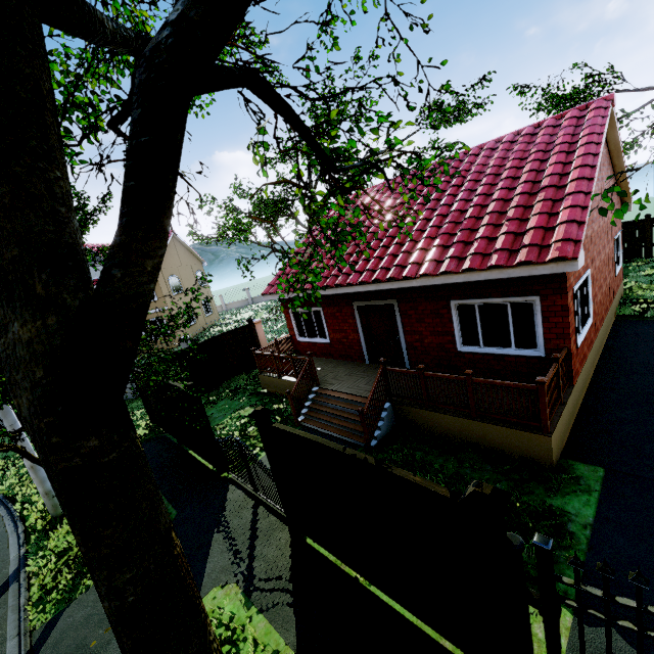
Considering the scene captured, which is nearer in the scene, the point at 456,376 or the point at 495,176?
the point at 456,376

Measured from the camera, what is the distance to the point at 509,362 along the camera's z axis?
8.01 metres

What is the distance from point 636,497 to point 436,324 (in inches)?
201

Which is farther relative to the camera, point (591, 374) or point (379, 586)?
point (591, 374)

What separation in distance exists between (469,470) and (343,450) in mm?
3780

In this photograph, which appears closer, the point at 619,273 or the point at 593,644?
the point at 593,644

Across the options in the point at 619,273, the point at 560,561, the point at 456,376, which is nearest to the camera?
the point at 560,561

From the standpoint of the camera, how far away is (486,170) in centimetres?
972

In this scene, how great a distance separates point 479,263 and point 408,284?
6.04ft

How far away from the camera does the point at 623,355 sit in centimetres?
938

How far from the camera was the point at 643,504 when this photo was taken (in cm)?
510

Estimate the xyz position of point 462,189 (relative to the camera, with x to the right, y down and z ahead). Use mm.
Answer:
(3989, -4049, 9633)

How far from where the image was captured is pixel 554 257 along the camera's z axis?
606 centimetres

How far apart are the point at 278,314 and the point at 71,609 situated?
24594 mm

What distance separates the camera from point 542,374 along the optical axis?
24.9ft

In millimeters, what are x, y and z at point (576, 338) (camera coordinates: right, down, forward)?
(5572, 262, 7293)

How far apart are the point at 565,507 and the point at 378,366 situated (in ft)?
20.4

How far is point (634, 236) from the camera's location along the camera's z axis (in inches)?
723

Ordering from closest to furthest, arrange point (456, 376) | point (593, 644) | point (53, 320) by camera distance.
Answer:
point (53, 320)
point (593, 644)
point (456, 376)

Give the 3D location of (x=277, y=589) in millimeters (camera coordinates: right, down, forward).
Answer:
(-807, 4268, 5324)

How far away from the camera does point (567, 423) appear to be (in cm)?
681

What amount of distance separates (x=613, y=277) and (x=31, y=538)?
63.4 feet

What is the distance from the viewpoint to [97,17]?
202cm
